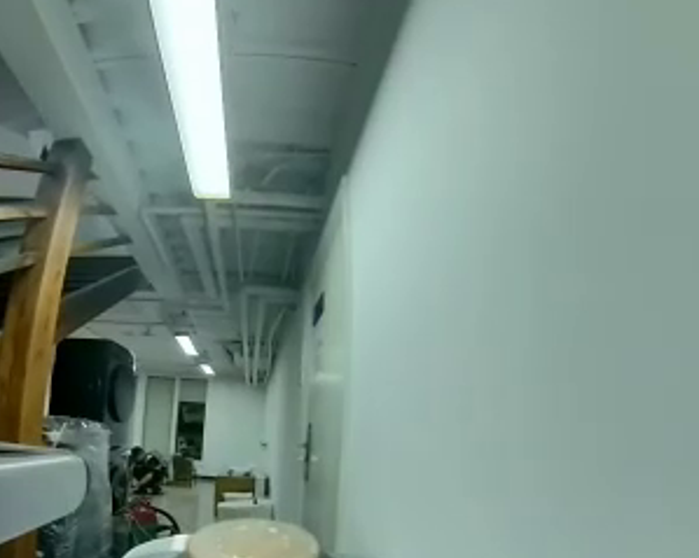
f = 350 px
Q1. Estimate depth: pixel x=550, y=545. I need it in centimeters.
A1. 26.7 cm

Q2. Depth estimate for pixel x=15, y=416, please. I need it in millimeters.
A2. 642 mm

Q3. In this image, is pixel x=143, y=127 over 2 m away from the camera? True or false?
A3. false

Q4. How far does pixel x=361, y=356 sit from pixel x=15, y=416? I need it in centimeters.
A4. 100.4 cm

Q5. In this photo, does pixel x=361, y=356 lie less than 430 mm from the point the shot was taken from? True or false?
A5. false

